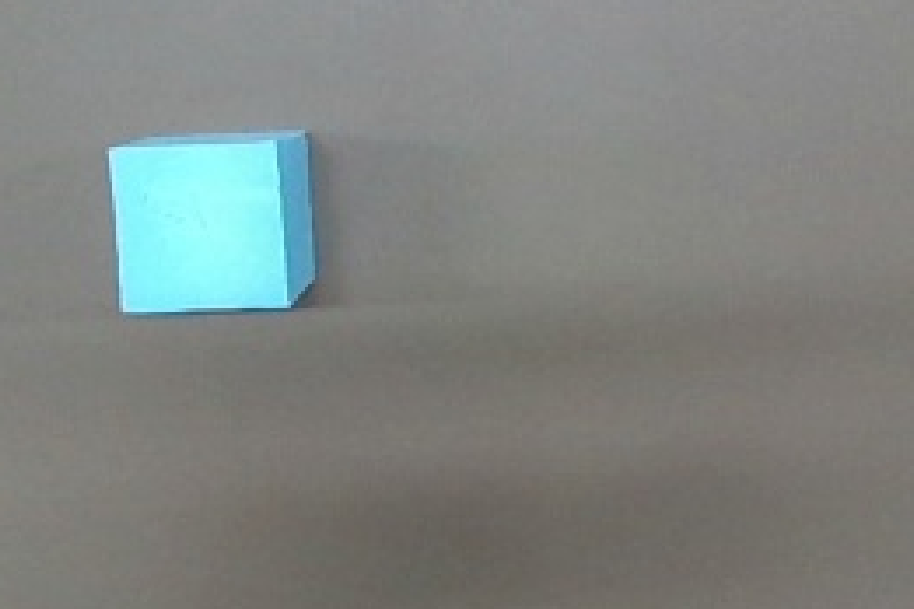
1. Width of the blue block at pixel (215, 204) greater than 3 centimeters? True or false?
true
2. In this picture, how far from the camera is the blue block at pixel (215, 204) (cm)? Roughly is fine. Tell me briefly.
47 centimeters.
